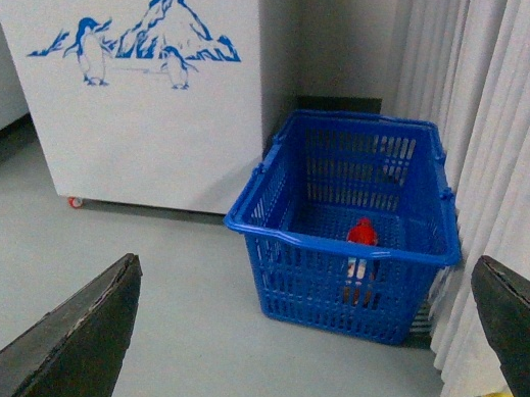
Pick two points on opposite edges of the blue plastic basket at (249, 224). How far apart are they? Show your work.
Physical size ≈ 34.5 cm
Opposite edges: (238, 195), (460, 245)
Apparent size = √((460 - 238)² + (245 - 195)²) = 228 px
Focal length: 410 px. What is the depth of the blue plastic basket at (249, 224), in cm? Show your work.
Depth = focal length × physical size / apparent size = 410 × 34.5 / 228 = 62.0 cm
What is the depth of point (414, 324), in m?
0.743
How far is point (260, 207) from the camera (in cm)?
74.4
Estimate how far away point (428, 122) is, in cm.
88.1
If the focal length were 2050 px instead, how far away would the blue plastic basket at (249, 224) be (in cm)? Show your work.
Depth = focal length × physical size / apparent size = 2050 × 34.5 / 228 = 310.2 cm
